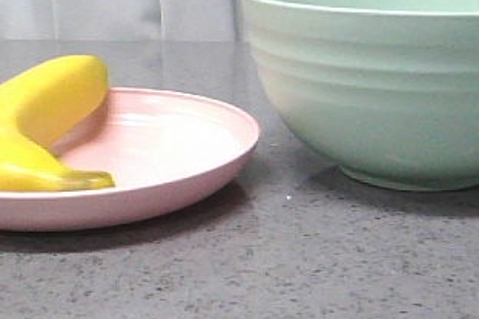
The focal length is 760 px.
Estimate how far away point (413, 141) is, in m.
0.342
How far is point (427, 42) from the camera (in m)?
0.313
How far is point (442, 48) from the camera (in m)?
0.314
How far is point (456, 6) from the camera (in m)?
0.483
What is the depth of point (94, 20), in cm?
82.8
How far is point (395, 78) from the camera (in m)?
0.325
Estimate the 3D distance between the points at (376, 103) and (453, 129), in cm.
3.6
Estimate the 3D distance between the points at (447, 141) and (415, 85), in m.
0.033
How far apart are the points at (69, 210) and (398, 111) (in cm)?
14.9
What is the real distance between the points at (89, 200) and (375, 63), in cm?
13.5
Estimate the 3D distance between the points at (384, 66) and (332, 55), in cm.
2.4
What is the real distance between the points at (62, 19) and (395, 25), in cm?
60.6
